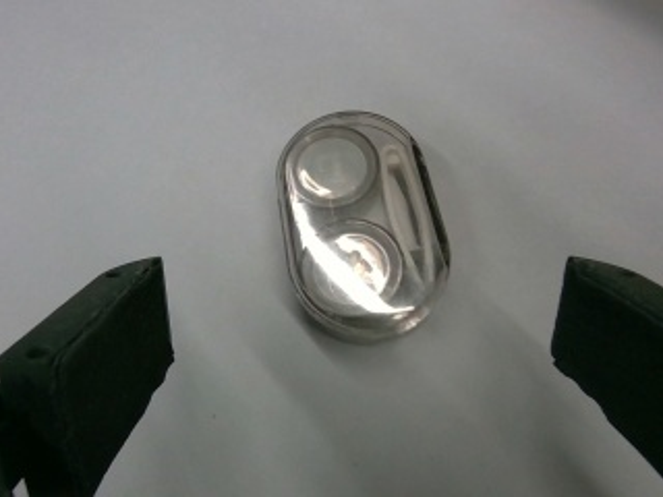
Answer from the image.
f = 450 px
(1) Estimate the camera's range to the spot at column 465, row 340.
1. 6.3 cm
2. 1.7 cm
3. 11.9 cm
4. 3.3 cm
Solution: 3
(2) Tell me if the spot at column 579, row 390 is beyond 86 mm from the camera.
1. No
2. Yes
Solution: 2
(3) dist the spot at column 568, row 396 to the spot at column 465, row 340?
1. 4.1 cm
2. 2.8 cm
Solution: 2
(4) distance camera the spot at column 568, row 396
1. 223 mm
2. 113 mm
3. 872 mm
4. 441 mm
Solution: 2
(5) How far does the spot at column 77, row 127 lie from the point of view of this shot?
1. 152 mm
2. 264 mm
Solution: 1
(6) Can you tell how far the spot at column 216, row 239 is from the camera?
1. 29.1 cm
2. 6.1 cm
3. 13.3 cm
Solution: 3
